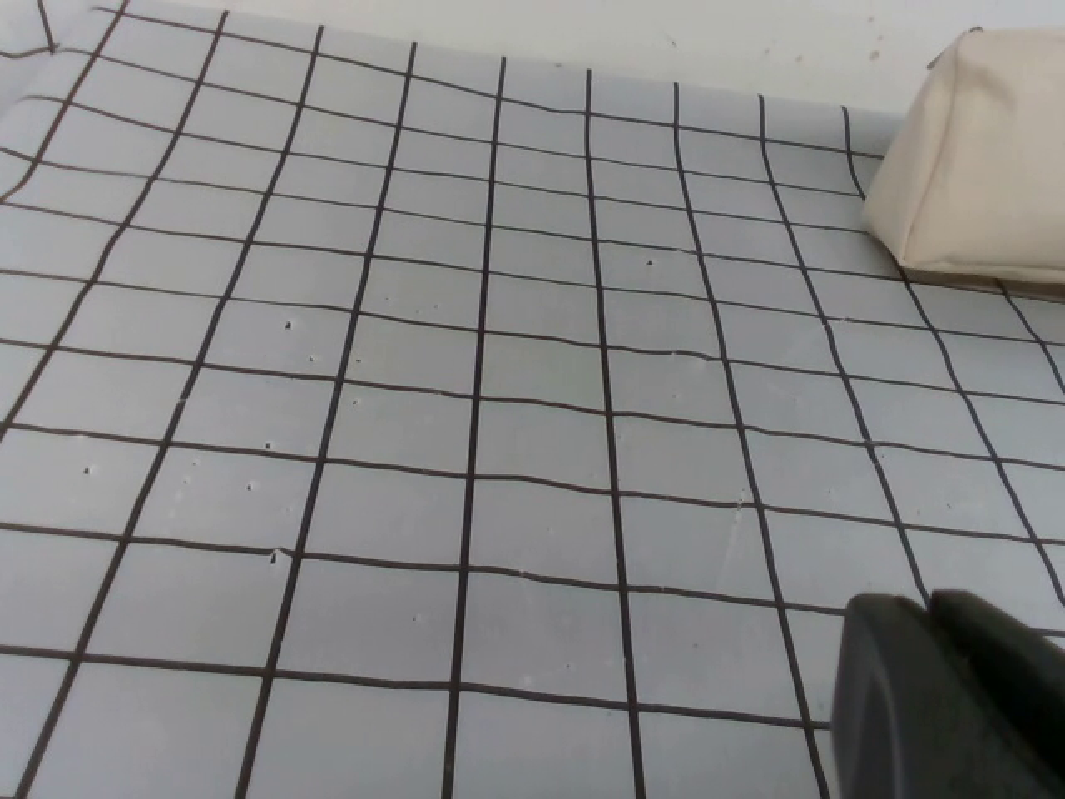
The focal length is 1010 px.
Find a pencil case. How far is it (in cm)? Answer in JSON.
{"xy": [990, 167], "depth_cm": 52.0}
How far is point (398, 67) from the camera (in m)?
0.657
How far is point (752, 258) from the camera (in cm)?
56.7
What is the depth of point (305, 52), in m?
0.648
